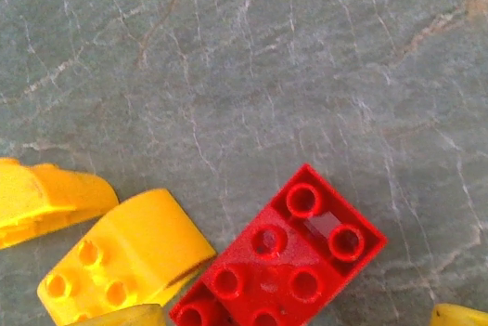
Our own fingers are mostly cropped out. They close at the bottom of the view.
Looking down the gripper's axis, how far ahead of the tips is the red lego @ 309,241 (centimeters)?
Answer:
approx. 1.6 cm
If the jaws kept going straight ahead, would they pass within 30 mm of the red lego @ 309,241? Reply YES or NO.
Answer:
YES
